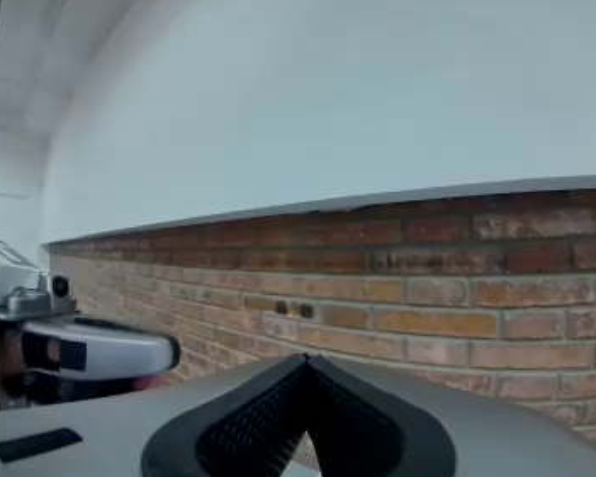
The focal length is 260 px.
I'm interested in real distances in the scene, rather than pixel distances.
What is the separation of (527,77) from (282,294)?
2.061 ft

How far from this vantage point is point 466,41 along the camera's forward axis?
0.923 feet

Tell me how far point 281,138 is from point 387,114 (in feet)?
0.65

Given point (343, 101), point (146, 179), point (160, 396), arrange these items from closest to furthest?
point (160, 396) → point (343, 101) → point (146, 179)

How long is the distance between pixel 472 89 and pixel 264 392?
0.42 meters

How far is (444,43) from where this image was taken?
0.30 m

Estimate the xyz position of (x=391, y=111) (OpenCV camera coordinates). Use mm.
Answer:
(140, -192, 348)

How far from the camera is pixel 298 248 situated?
1.959 ft

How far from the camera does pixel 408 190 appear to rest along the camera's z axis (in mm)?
342

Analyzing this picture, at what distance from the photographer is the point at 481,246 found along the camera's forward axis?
39.1 cm

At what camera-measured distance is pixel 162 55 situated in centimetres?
78.6

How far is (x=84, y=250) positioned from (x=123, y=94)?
4.255ft

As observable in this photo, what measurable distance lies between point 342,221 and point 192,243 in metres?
0.53

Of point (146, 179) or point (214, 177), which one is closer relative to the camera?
point (214, 177)

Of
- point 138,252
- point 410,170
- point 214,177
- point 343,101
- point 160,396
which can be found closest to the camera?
point 160,396

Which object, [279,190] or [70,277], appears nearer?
[279,190]

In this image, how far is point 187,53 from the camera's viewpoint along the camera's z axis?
0.68m

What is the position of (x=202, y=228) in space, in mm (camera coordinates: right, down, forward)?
(-304, -32, 794)

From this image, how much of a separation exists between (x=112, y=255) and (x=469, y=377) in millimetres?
1606

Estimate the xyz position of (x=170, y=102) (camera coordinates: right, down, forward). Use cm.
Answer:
(-40.1, -42.2, 70.1)

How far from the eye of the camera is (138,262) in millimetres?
1060

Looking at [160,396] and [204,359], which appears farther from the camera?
[204,359]

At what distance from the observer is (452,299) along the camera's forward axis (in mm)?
416
